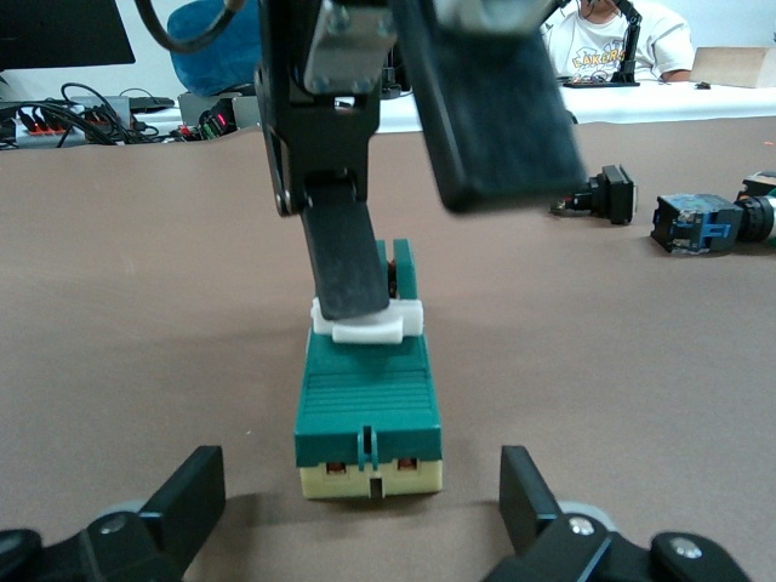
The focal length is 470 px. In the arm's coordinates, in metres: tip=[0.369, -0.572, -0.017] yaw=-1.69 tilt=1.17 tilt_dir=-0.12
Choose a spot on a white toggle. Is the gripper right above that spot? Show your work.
White toggle: at (366, 323)
Where the gripper would land: (362, 473)
Gap right in the picture ≈ 0.003 m
Gap up in the picture ≈ 0.026 m
Picture right, in the arm's axes = (cos(yaw), sin(yaw)) = (cos(-1.69), sin(-1.69)) = (-0.119, -0.993)
Picture up, in the arm's axes = (-sin(yaw), cos(yaw)) = (0.993, -0.119)
Move = gap right × picture right + gap up × picture up = 0.003 × (-0.119, -0.993) + 0.026 × (0.993, -0.119) = (0.025, -0.006) m
Target = tip + move = (0.369, -0.572) + (0.025, -0.006) = (0.394, -0.578) m
Distance to move = √(0.025² + (-0.006)²) = 0.026 m
Lined up (within 0.02 m)? 0.026 ≥ 0.02, so no
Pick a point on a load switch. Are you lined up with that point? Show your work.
Load switch: at (370, 393)
Where the gripper would land: (362, 473)
Gap right in the picture ≈ 0.004 m
Gap up in the picture ≈ 0.003 m
Picture right, in the arm's axes = (cos(yaw), sin(yaw)) = (cos(-1.69), sin(-1.69)) = (-0.119, -0.993)
Picture up, in the arm's axes = (-sin(yaw), cos(yaw)) = (0.993, -0.119)
Move = gap right × picture right + gap up × picture up = 0.004 × (-0.119, -0.993) + 0.003 × (0.993, -0.119) = (0.003, -0.004) m
Target = tip + move = (0.369, -0.572) + (0.003, -0.004) = (0.372, -0.576) m
Distance to move = √(0.003² + (-0.004)²) = 0.005 m
Lined up (within 0.02 m)? 0.005 < 0.02, so yes
